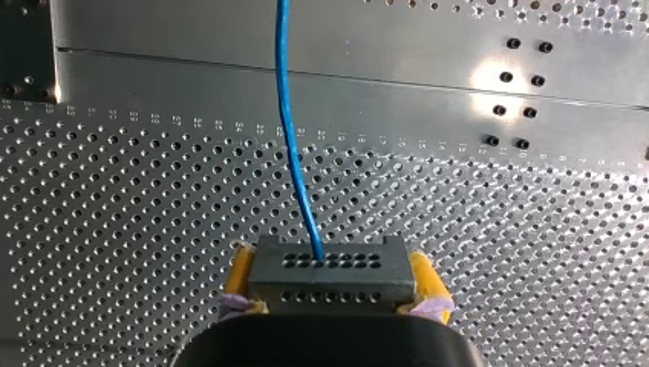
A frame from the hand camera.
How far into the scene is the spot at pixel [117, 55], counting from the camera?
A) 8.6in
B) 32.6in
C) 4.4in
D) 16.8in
D
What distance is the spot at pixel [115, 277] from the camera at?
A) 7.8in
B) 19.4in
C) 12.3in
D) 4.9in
B
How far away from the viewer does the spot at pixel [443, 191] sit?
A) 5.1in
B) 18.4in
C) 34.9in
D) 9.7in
B
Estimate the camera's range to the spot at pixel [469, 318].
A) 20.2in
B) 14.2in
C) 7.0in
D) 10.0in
A
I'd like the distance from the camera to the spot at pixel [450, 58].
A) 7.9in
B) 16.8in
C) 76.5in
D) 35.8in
B
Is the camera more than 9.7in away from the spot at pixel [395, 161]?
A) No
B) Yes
B
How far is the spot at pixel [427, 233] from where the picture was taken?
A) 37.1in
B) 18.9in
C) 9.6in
B
